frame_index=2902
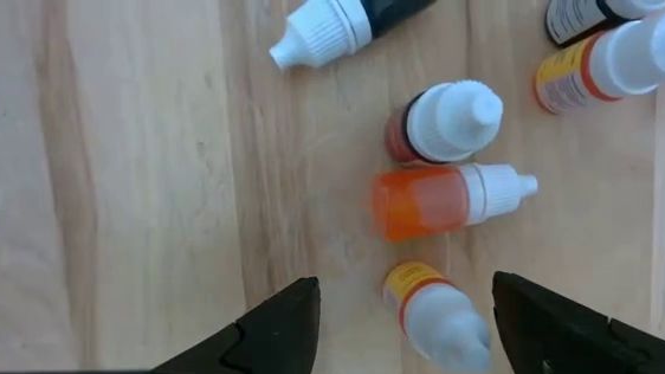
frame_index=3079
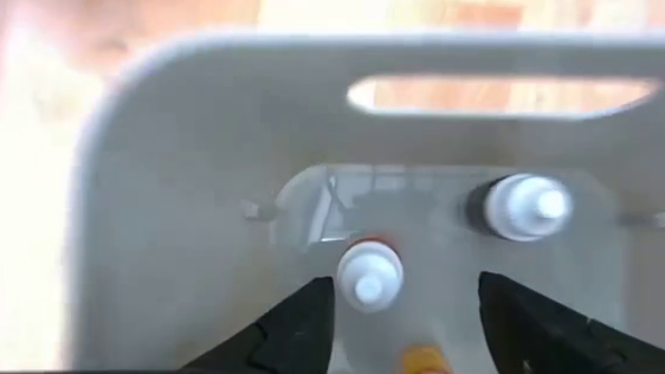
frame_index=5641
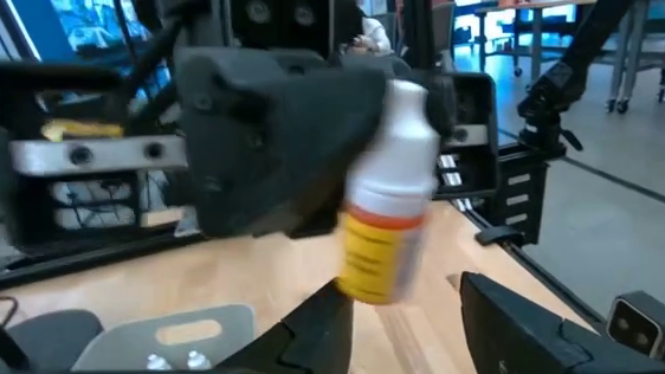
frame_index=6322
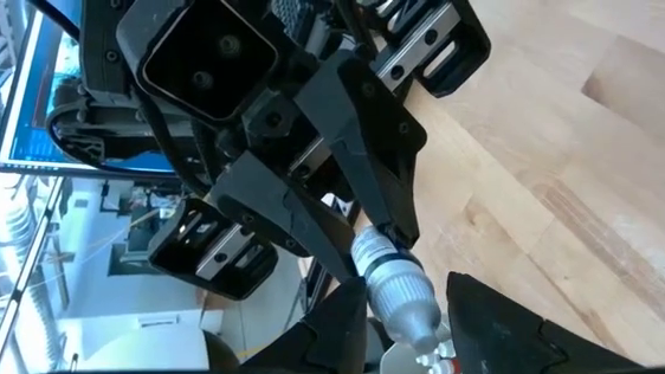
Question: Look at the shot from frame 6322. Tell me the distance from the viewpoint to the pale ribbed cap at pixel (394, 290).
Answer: About 0.100 m.

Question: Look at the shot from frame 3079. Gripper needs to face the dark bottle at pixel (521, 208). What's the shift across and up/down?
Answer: Move the gripper 0.036 m right and 0.018 m up.

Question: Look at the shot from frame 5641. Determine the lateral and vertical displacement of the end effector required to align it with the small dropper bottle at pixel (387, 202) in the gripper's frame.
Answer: Translate 0.006 m left and 0.031 m up.

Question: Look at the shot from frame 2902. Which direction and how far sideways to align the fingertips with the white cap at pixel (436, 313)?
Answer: 0.005 m right, approximately.

